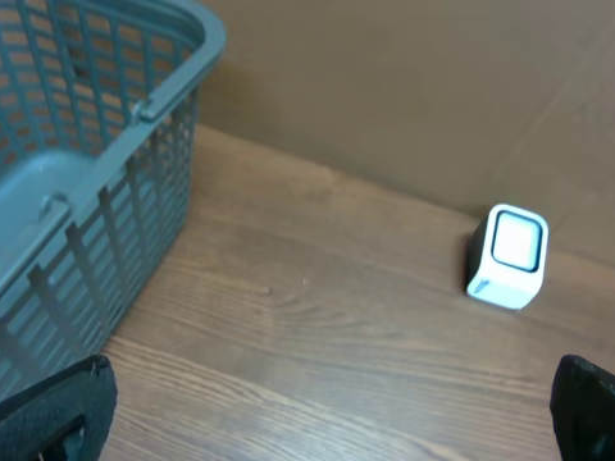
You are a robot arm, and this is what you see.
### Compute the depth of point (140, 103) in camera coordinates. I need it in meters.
0.303 m

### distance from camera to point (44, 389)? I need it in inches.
3.0 in

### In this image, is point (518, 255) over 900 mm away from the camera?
nope

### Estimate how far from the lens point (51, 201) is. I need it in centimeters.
24.8 cm

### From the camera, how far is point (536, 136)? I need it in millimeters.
557 mm

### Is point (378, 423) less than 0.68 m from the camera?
yep

